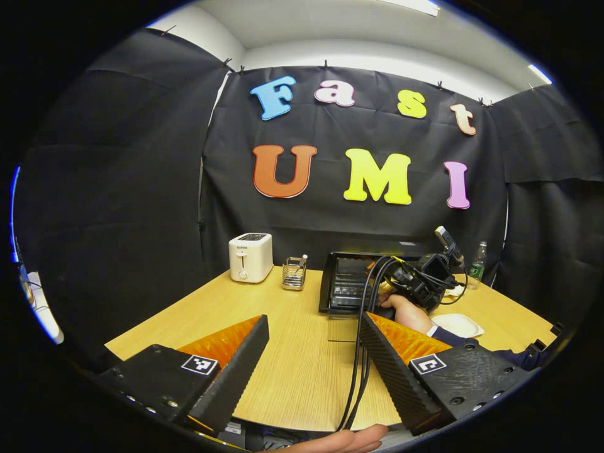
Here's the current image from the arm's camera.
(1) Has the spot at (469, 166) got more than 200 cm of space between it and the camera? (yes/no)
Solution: no
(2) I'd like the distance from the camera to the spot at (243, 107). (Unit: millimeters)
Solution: approx. 895 mm
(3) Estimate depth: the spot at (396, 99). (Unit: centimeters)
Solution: approx. 84.6 cm
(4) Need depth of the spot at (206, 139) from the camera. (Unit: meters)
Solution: approx. 0.893 m
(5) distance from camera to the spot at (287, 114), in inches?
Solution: approx. 35.4 in
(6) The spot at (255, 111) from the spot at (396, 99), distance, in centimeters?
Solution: approx. 80.7 cm
